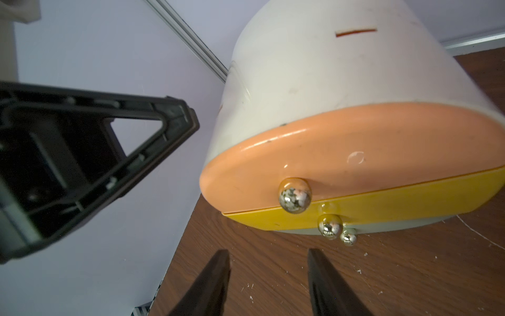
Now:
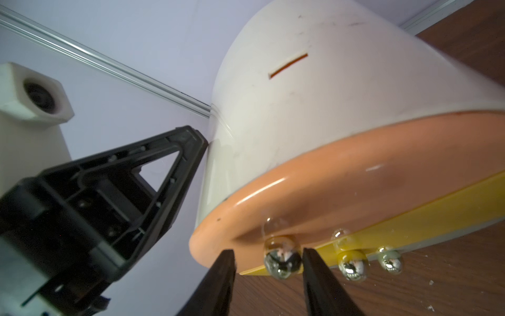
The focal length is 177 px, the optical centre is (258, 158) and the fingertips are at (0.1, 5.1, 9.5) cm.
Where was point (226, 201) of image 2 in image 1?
[284, 126]
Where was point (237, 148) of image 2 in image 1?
[294, 85]
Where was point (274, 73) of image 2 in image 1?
[341, 34]
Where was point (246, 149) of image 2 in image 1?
[307, 88]
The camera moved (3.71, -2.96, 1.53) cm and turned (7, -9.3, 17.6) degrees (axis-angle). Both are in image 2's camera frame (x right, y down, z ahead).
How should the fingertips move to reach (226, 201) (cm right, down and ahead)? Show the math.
In image 1: (284, 126)
Lens distortion: small
Corrected for the turn = (284, 126) rotated by (-7, 9.3, -17.6) degrees = (305, 136)
Parallax in x = 305 - 226 = 79 px
Pixels from centre = 305 - 258 = 47 px
Depth = (focal length · move right - pixels from centre · move ahead) / parallax = (177 · 3.71 - 47 · 1.53) / 79 = (656.67 - 71.91) / 79 = 584.76 / 79 = 7.4 cm
Right of the camera = (x - centre x) · depth / focal length = (226 - 258) · 7.4 / 177 = -1.3 cm
Down from the camera = (y - centre y) · depth / focal length = (201 - 158) · 7.4 / 177 = 1.8 cm
From the fingertips = (right, down, depth) - fingertips = (-1.3, 1.8, 7.4) - (0.1, 5.1, 9.5) = (-1.4, -3.3, -2.1) cm
Between the fingers? no
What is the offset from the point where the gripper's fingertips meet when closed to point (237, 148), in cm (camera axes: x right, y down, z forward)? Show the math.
In image 1: (294, 85)
Lens distortion: small
Corrected for the turn = (294, 85) rotated by (-7, 9.3, -17.6) degrees = (302, 95)
Parallax in x = 302 - 237 = 65 px
Pixels from centre = 302 - 258 = 44 px
Depth = (focal length · move right - pixels from centre · move ahead) / parallax = (177 · 3.71 - 44 · 1.53) / 65 = (656.67 - 67.32) / 65 = 589.35 / 65 = 9.1 cm
Right of the camera = (x - centre x) · depth / focal length = (237 - 258) · 9.1 / 177 = -1.1 cm
Down from the camera = (y - centre y) · depth / focal length = (148 - 158) · 9.1 / 177 = -0.5 cm
From the fingertips = (right, down, depth) - fingertips = (-1.1, -0.5, 9.1) - (0.1, 5.1, 9.5) = (-1.2, -5.6, -0.4) cm
Between the fingers? no
